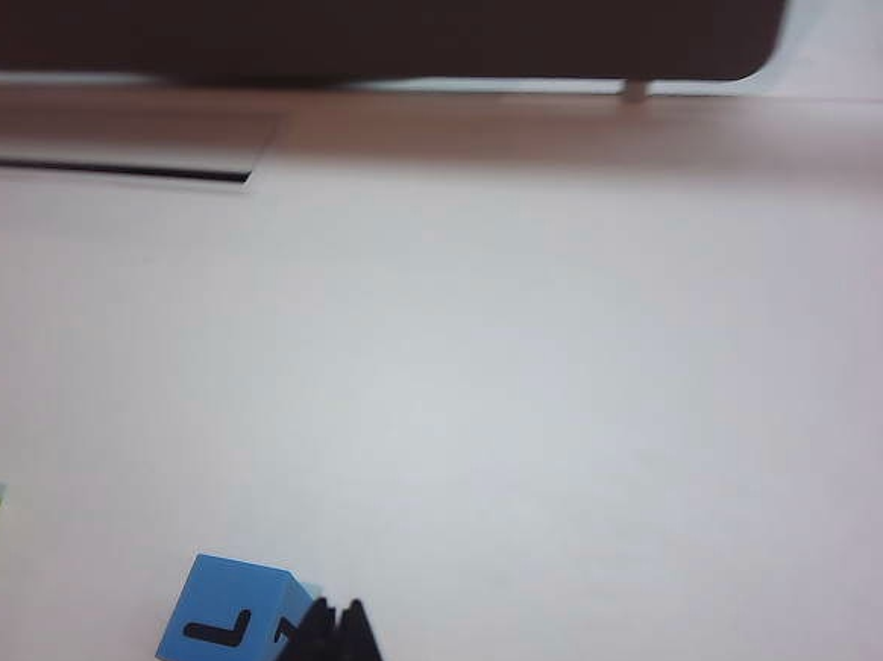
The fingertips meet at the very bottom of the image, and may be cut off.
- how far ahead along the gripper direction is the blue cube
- Estimated 6.0 in.
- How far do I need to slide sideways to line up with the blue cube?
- 2.9 in to the left, more or less.
